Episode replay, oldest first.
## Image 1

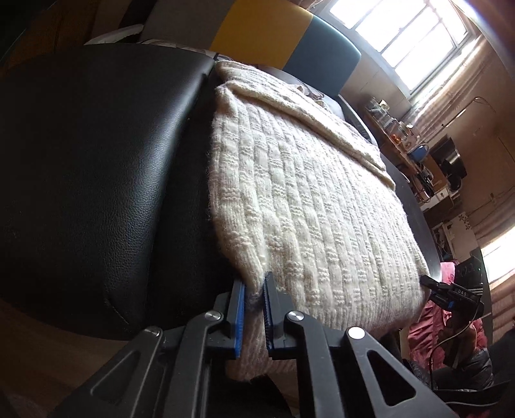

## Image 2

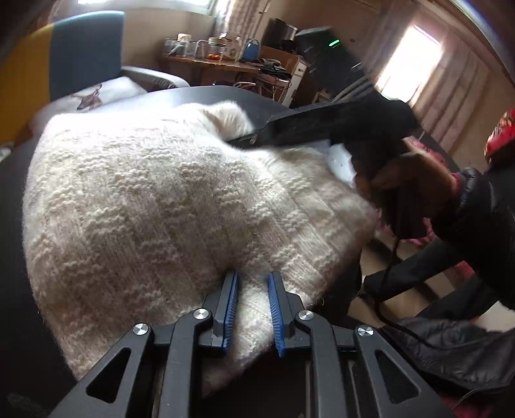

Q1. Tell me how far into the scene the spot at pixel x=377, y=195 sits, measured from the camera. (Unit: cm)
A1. 13.1

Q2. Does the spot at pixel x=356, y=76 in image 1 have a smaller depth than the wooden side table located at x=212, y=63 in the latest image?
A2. No.

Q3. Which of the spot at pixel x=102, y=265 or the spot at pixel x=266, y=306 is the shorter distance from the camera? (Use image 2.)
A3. spot at pixel x=102, y=265

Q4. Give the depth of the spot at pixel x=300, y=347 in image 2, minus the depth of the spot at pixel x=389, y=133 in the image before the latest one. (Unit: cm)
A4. -102.0

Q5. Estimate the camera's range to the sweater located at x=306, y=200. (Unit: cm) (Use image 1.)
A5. 17.6

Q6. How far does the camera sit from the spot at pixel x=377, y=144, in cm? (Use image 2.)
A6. 11.4

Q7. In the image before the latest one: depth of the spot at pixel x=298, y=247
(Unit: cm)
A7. 14.5

